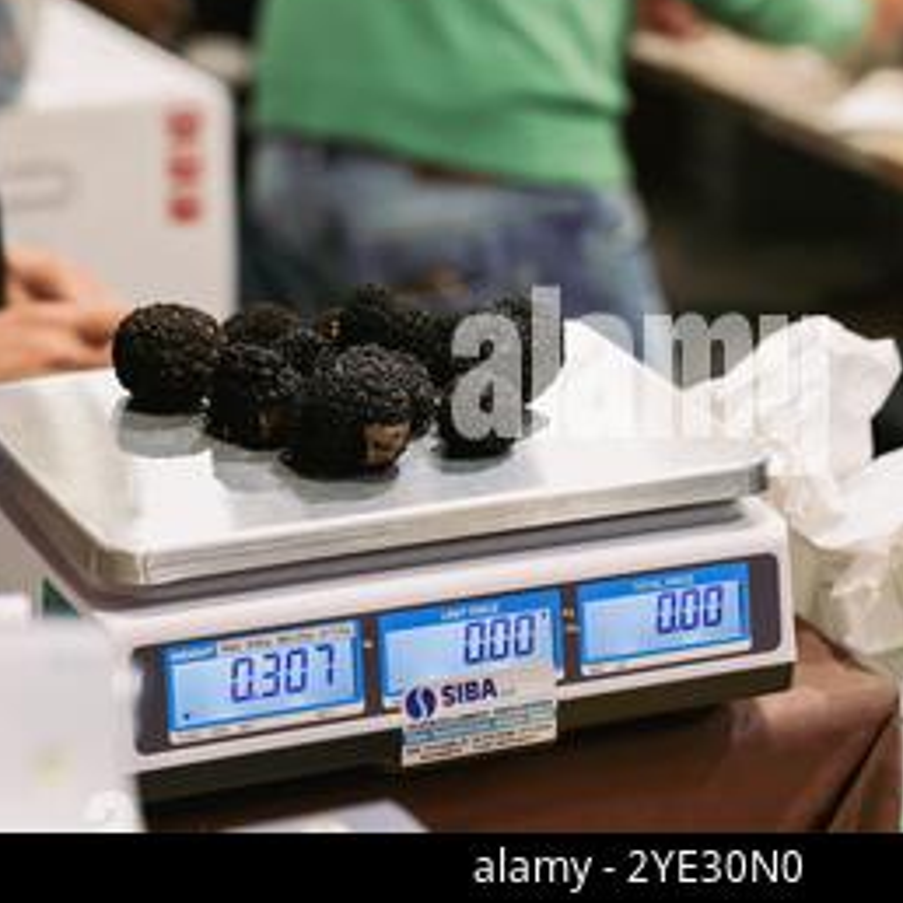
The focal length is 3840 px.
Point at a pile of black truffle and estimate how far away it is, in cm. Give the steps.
Pixel: (337, 379)
Edges: (117, 372), (547, 383)
Size in pixels = √((547 - 117)² + (383 - 372)²) = 430 px
True size ≈ 17.7 cm
Distance from the camera = focal length · true size / size in pixels = 3840 · 17.7 / 430 = 158.1 cm
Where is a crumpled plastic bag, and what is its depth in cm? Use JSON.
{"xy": [855, 509], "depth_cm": 169.7}
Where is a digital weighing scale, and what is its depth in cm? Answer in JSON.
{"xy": [358, 582], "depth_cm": 149.5}
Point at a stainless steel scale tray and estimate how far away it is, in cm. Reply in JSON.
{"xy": [278, 512], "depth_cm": 150.1}
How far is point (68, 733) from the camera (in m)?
1.30
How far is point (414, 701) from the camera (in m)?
1.51
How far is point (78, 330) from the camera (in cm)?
219.4
